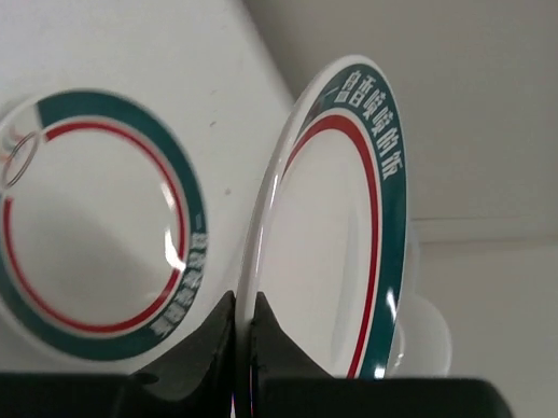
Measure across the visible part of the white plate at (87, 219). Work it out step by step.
Actual size ≈ 20.0 cm
Edge pixels: (88, 89), (88, 359)
Apparent size = 359 - 89 = 270 px
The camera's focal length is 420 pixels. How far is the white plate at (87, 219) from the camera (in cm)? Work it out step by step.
Distance = focal length * actual size / apparent size = 420 * 20.0 / 270 = 31.1 cm
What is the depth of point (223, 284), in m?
0.45
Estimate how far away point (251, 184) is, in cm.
50.4
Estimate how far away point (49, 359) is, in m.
0.28
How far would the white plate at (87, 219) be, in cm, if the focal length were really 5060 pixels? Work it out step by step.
Distance = focal length * actual size / apparent size = 5060 * 20.0 / 270 = 374.8 cm
